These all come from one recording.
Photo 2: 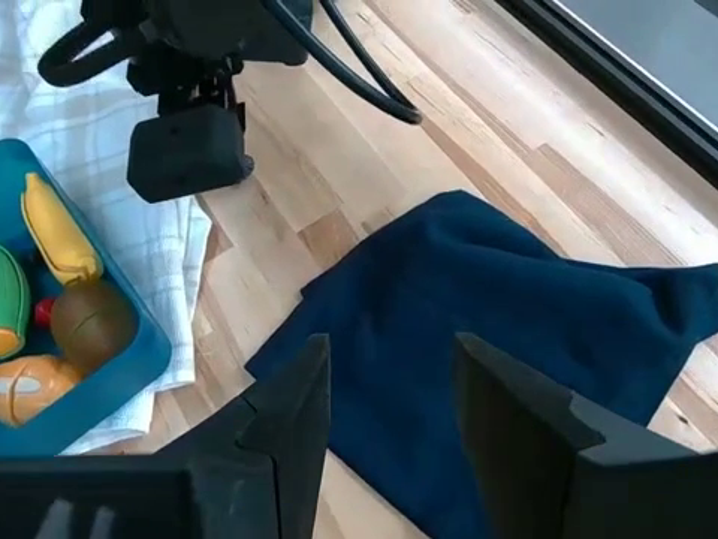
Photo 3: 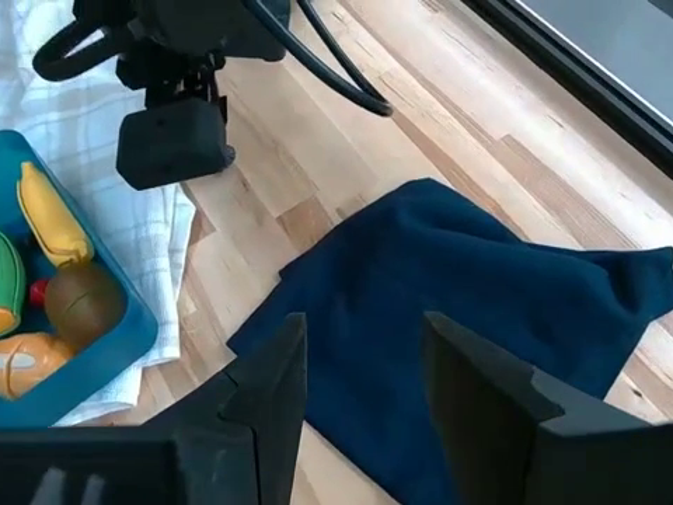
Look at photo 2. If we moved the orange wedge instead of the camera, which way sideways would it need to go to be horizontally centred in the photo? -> right
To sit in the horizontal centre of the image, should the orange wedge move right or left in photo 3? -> right
